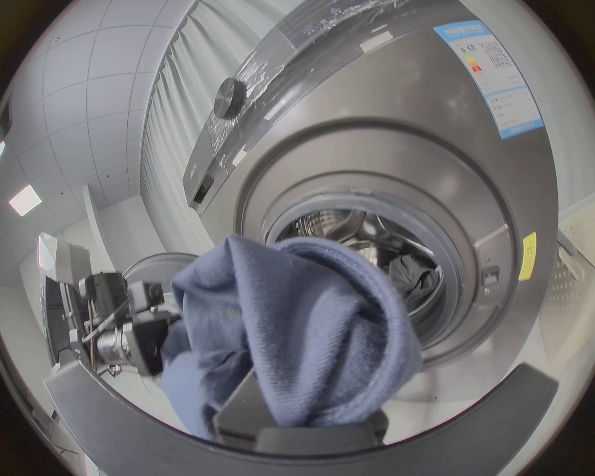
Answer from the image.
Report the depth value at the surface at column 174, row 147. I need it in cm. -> 121.2 centimeters
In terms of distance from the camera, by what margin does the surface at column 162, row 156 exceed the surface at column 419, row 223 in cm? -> 133.8 centimeters
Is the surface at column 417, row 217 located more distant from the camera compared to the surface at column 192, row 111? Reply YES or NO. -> NO
